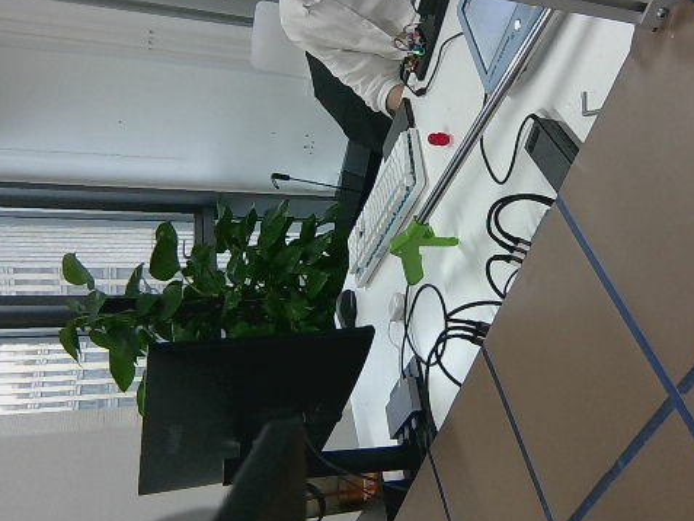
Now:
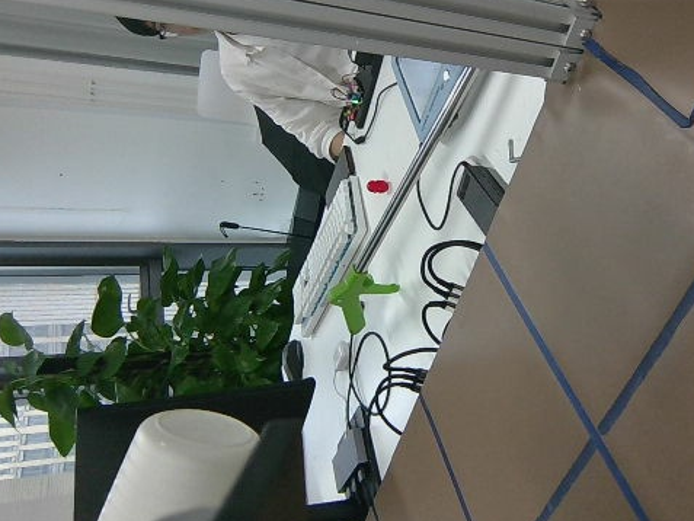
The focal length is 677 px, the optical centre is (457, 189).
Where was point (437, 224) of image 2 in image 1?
[500, 178]
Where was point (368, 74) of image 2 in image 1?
[431, 25]
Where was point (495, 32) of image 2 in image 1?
out of view
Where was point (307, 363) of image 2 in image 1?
[361, 312]
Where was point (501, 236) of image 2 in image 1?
[576, 189]
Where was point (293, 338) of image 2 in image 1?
[346, 287]
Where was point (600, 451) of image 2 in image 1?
[678, 411]
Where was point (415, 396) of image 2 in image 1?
[476, 348]
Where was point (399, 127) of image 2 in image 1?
[463, 79]
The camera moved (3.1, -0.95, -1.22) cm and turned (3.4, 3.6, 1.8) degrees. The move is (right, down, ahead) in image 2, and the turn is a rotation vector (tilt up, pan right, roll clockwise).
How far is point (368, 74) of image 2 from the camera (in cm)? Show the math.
Same point in image 1: (431, 25)
Lens distortion: small
Without the rotation = (431, 25) rotated by (-3.4, -3.6, -1.8) degrees = (384, 68)
Parallax in x = 384 - 368 = 16 px
Pixels from centre = 384 - 457 = -73 px
Depth = (focal length × move right - pixels from centre × move ahead) / parallax = (677 × 3.1 - (-73) × (-1.22)) / 16 = (2098.7 - 89.06) / 16 = 2009.64 / 16 = 125.6 cm
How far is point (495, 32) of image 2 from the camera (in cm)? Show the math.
Same point in image 1: out of view, so can't triangulate
Depth ≈ 52.6 cm
